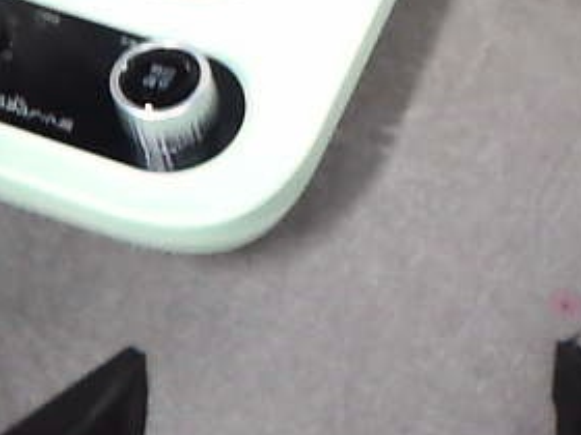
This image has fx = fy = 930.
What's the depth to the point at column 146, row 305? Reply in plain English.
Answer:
The point at column 146, row 305 sits 0.348 m from the camera.
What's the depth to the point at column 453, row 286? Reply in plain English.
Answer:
The point at column 453, row 286 sits 0.347 m from the camera.
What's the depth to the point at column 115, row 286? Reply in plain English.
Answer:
The point at column 115, row 286 sits 0.352 m from the camera.
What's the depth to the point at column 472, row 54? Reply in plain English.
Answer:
The point at column 472, row 54 sits 0.396 m from the camera.
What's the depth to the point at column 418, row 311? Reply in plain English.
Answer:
The point at column 418, row 311 sits 0.342 m from the camera.
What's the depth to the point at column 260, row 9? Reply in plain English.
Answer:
The point at column 260, row 9 sits 0.341 m from the camera.
